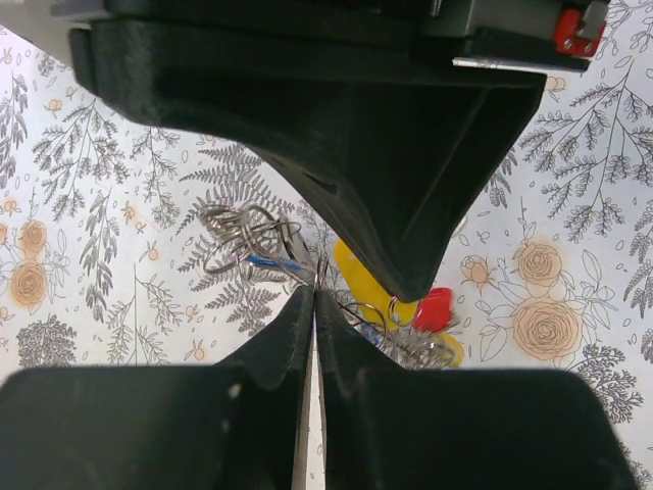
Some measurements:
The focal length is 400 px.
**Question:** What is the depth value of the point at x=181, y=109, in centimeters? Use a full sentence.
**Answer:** The distance between the lens and the point at x=181, y=109 is 5.2 centimeters.

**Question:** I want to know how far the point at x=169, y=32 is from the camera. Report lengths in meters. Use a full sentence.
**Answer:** The distance from the camera to the point at x=169, y=32 is 0.047 meters.

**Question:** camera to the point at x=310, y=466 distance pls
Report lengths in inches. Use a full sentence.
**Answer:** The point at x=310, y=466 lies at roughly 4.1 inches from the camera.

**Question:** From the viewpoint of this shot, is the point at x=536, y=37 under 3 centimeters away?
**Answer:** no

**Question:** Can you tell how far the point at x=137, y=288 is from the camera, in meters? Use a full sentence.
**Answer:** The range from the camera to the point at x=137, y=288 is 0.324 meters.

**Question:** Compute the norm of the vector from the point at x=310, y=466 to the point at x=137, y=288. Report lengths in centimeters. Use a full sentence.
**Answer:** The estimated distance from the point at x=137, y=288 to the point at x=310, y=466 is 26.3 centimeters.

